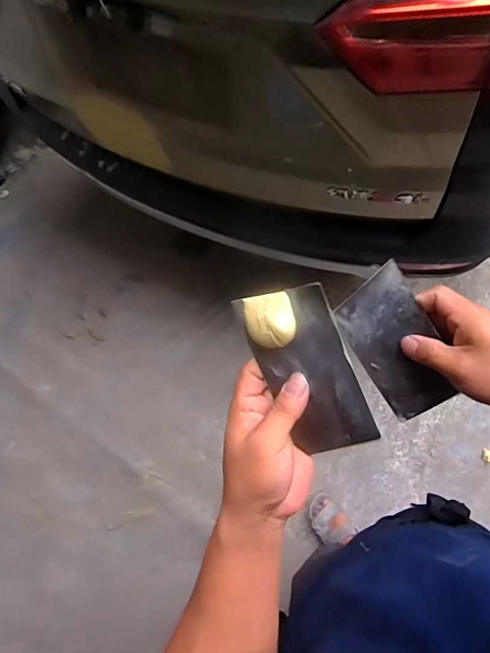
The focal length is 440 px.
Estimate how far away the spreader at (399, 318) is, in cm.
40.5
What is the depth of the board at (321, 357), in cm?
33.6
